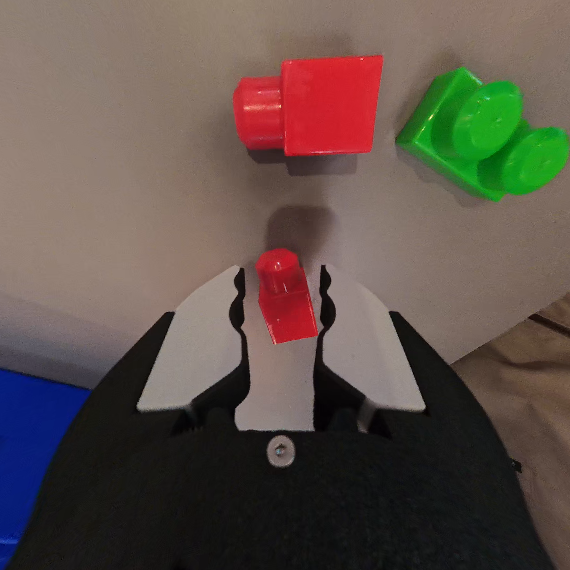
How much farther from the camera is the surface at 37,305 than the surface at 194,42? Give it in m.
0.068
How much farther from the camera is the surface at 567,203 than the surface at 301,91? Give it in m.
0.061
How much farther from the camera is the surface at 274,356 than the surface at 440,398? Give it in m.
0.154
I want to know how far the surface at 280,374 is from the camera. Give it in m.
0.230
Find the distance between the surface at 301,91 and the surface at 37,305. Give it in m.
0.223
